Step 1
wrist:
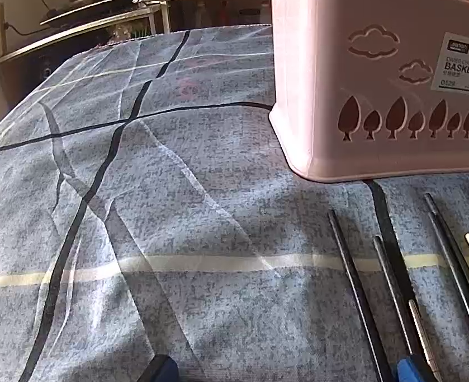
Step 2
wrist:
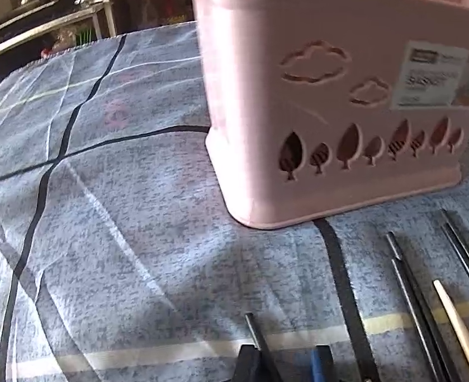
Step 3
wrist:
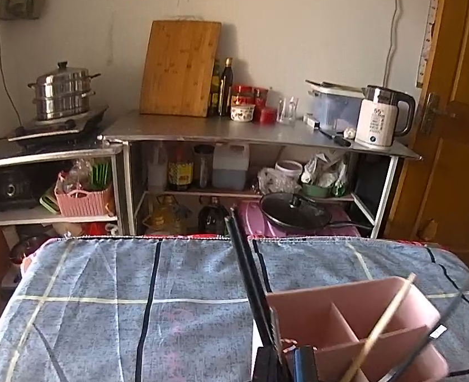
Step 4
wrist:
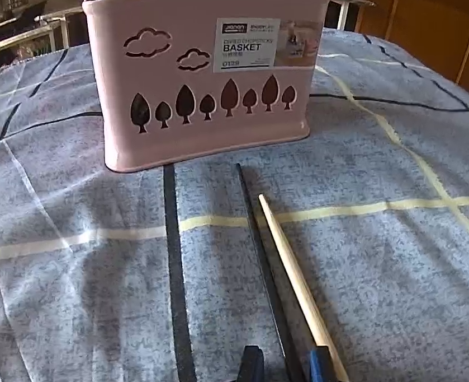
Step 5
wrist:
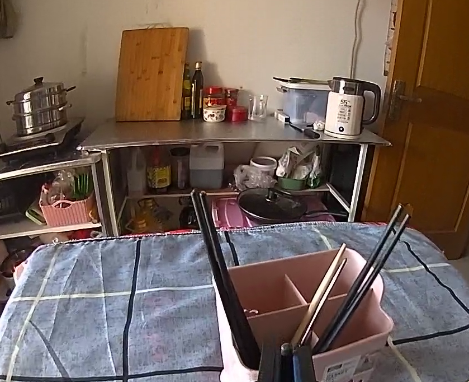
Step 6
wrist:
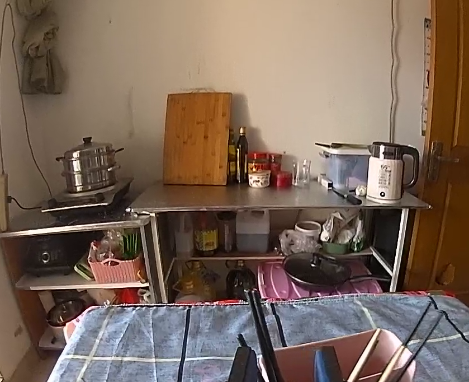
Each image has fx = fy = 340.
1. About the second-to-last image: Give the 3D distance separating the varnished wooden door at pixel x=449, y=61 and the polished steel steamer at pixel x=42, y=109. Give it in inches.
A string stretched from the varnished wooden door at pixel x=449, y=61 to the polished steel steamer at pixel x=42, y=109 would measure 68.7 inches.
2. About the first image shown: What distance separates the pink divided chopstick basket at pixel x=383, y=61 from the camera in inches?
The depth of the pink divided chopstick basket at pixel x=383, y=61 is 5.8 inches.
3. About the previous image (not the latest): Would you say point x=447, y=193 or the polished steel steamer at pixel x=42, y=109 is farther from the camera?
Of point x=447, y=193 and the polished steel steamer at pixel x=42, y=109, the one with the larger depth is point x=447, y=193.
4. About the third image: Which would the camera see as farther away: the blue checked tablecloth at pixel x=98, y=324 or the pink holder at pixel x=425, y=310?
Between the blue checked tablecloth at pixel x=98, y=324 and the pink holder at pixel x=425, y=310, the greater distance from the camera belongs to the blue checked tablecloth.
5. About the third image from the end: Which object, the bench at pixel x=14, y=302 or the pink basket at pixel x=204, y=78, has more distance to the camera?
Looking at the bench at pixel x=14, y=302 and the pink basket at pixel x=204, y=78, the one further back is the pink basket.
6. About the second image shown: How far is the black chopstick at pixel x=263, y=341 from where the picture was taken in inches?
Looking through the camera, the black chopstick at pixel x=263, y=341 is about 4.7 inches away.
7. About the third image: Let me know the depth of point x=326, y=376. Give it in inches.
Point x=326, y=376 sits 8.9 inches from the camera.
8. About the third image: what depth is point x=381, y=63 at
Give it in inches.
The distance between the lens and point x=381, y=63 is 60.0 inches.
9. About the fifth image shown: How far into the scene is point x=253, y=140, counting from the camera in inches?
Looking through the camera, point x=253, y=140 is about 49.8 inches away.
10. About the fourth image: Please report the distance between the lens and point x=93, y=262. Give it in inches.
The depth of point x=93, y=262 is 6.0 inches.
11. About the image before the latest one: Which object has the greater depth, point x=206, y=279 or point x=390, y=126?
Of point x=206, y=279 and point x=390, y=126, the one sitting further away is point x=390, y=126.
